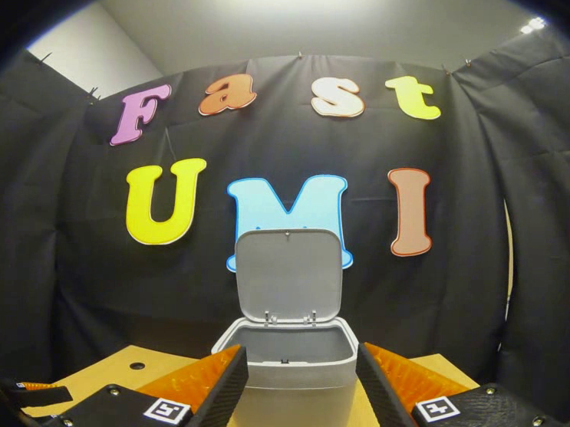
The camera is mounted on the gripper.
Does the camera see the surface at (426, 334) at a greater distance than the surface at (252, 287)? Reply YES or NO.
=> YES
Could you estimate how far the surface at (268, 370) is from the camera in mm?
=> 234 mm
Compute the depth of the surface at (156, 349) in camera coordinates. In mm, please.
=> 663 mm
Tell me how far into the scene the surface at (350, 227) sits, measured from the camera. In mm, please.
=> 660 mm
